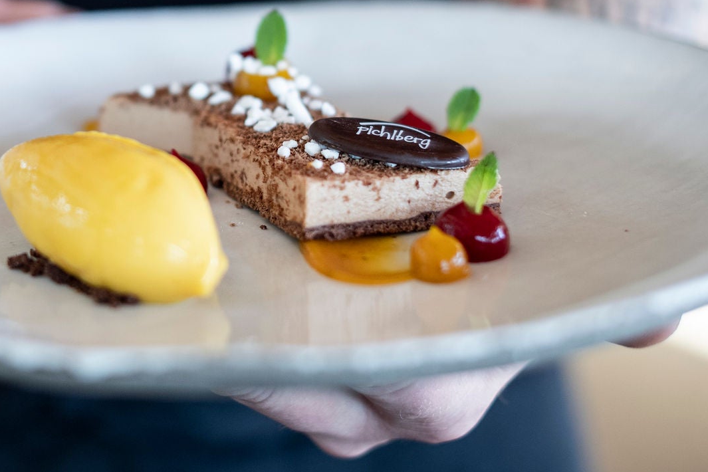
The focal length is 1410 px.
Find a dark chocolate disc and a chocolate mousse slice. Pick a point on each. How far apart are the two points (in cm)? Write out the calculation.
Dark chocolate disc: pixel (389, 142), depth ≈ 33.3 cm
Chocolate mousse slice: pixel (301, 156), depth ≈ 34.2 cm
Offset across the image ≈ 2.0 cm
Depth offset = 34.2 - 33.3 = 0.9 cm
Total distance = sqrt(offset across the image^2 + depth offset^2) = sqrt(2.0^2 + 0.9^2) = 2.2 cm
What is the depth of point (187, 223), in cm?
29.1
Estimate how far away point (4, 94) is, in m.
0.386
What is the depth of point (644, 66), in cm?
36.9
